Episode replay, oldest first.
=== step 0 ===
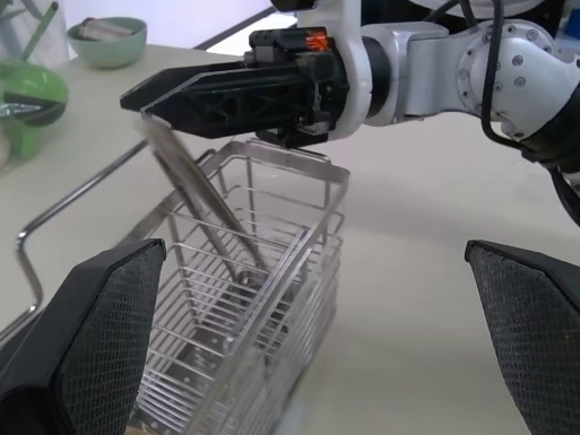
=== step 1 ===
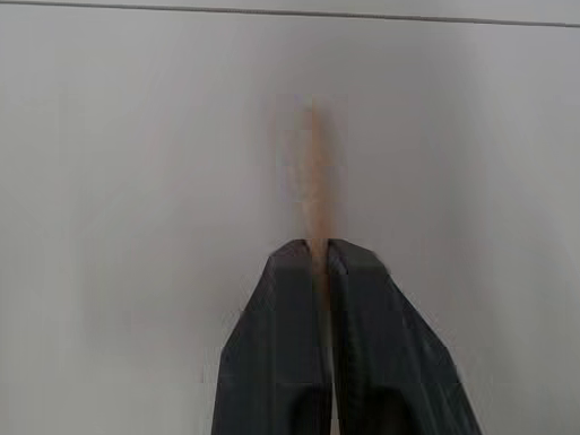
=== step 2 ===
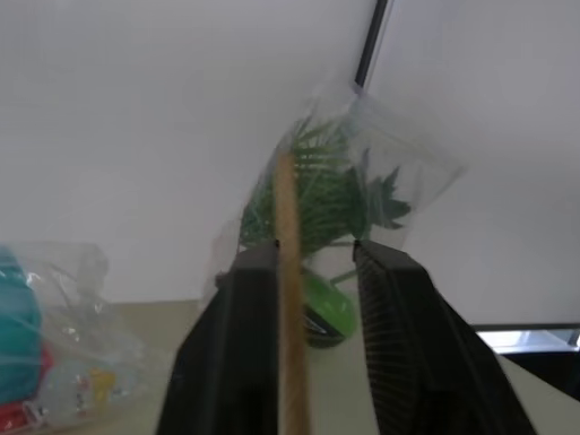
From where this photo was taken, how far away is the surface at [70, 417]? Around 35.4 cm.
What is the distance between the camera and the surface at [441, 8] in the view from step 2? Approximately 83.0 cm.
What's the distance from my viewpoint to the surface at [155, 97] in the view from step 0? It's about 19.2 cm away.
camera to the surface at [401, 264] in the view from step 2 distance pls Somewhere near 8.0 cm.
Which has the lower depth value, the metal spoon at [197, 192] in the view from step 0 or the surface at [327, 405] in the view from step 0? It's the metal spoon at [197, 192] in the view from step 0.
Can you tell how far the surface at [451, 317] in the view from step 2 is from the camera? That's 7.0 cm.
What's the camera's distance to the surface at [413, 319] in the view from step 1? Estimated at 7.0 cm.
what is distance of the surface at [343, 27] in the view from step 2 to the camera Approximately 78.8 cm.
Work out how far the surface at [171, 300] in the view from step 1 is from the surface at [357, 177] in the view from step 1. They're about 5.6 cm apart.
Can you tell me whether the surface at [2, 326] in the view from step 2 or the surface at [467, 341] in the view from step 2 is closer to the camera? The surface at [467, 341] in the view from step 2 sits closer.
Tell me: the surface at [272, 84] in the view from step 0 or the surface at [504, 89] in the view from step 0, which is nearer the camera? The surface at [272, 84] in the view from step 0 is nearer.
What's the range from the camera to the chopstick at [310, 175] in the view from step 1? Roughly 11.5 cm from the viewpoint.
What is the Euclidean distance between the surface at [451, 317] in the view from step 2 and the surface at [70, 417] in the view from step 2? About 38.1 cm.
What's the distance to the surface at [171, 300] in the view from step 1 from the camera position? 10.9 cm.
